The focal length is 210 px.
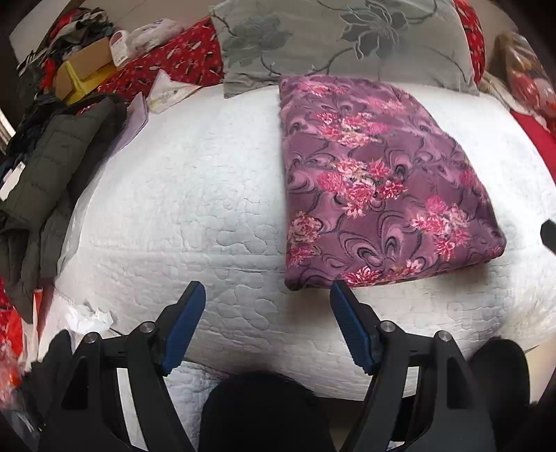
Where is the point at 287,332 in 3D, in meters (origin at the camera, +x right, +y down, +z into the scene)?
(0.017, 0.093, 0.176)

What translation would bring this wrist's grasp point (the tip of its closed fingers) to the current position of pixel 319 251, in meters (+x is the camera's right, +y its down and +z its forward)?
(0.037, -0.019, 0.019)

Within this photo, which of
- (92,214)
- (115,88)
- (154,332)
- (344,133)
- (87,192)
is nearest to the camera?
(154,332)

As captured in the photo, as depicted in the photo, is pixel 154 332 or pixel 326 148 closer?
pixel 154 332

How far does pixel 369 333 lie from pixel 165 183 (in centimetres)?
29.5

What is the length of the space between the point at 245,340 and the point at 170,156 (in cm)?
29.2

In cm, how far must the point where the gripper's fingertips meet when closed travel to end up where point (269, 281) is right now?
5.8

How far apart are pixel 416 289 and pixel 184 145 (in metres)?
0.372

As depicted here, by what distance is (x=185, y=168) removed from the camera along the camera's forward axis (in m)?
0.280

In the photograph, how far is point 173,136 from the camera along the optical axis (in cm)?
35.4

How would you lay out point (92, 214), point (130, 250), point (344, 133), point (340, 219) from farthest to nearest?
point (92, 214) → point (130, 250) → point (344, 133) → point (340, 219)

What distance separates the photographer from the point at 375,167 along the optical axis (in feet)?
0.541

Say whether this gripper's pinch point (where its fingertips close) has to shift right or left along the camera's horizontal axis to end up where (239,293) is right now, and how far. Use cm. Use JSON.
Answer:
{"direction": "left", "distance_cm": 2.7}

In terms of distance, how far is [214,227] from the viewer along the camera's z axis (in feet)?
0.711

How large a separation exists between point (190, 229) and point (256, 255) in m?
0.082

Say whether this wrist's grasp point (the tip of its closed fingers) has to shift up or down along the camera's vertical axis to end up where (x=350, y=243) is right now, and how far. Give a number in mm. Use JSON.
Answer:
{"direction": "up", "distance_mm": 24}

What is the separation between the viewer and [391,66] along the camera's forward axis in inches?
11.50

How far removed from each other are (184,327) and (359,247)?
0.414 feet

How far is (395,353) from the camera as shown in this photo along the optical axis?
55 mm

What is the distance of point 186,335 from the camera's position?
80 mm

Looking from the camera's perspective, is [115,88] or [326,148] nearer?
[326,148]

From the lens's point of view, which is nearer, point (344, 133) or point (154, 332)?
point (154, 332)

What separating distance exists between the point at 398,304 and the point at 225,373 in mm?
208

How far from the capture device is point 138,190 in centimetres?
28.8

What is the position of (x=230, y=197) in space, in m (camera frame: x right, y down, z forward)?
(-0.041, -0.034, 0.232)

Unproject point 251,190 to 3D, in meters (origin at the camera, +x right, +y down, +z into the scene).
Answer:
(-0.018, -0.042, 0.231)

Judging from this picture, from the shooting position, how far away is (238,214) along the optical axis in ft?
0.717
